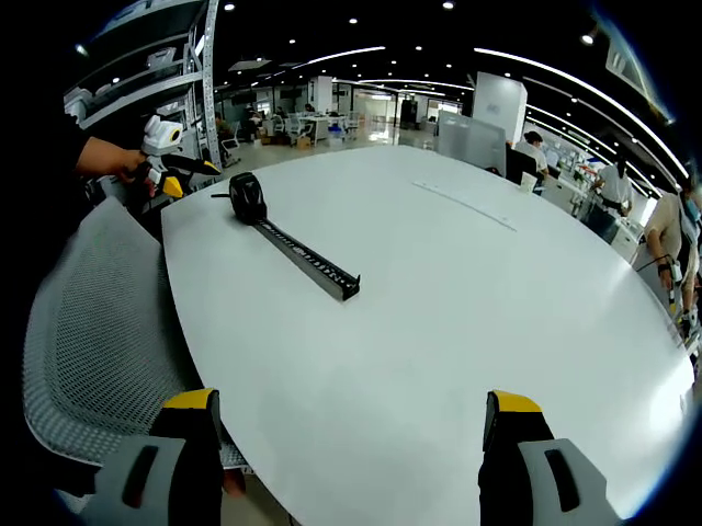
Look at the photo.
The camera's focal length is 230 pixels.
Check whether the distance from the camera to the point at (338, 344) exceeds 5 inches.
Yes.

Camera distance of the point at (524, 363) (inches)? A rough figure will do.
7 inches.

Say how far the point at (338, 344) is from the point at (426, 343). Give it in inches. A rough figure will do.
3 inches.

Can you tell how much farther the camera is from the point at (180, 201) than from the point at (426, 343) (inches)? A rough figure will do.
12 inches.

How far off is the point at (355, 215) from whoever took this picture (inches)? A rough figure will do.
15 inches.

